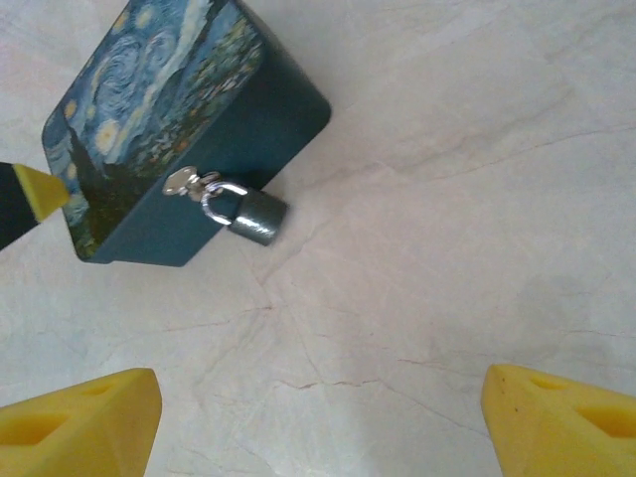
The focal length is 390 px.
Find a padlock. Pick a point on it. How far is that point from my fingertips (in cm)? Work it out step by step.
Where the fingertips would meet: at (319, 387), depth ~ 9.3 cm
Padlock: at (261, 213), depth ~ 24.0 cm
Ahead = object depth - fingertip depth = 24.0 - 9.3 = 14.7 cm
Right of the fingertips ~ -3.3 cm
Down from the fingertips ~ -5.1 cm
Straight-line distance = sqrt(ahead**2 + right**2 + down**2) = sqrt(14.7**2 + (-3.3)**2 + (-5.1)**2) = 15.9 cm
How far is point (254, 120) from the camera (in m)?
0.21
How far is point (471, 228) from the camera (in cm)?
19.8
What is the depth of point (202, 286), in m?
0.29
